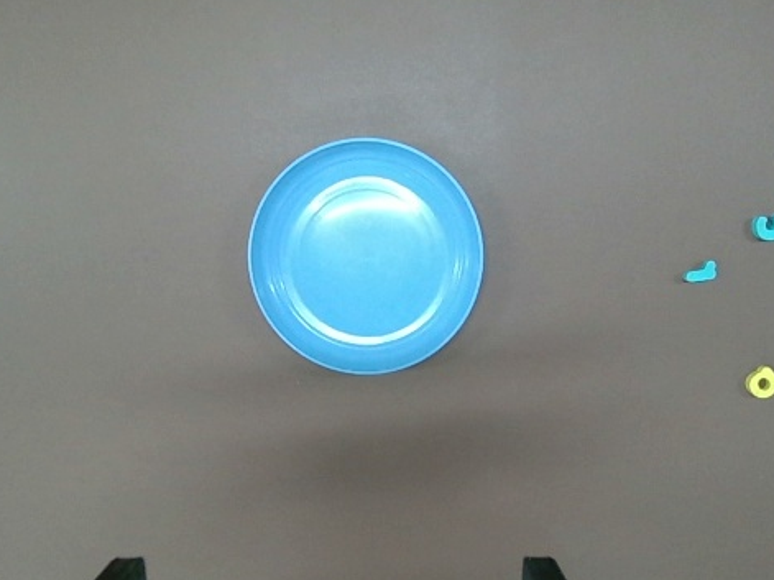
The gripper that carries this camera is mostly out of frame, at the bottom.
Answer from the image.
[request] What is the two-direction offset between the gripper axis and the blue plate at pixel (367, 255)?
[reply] Right 0.2 cm / up 9.3 cm.
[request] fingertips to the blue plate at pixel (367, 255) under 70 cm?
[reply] Yep.
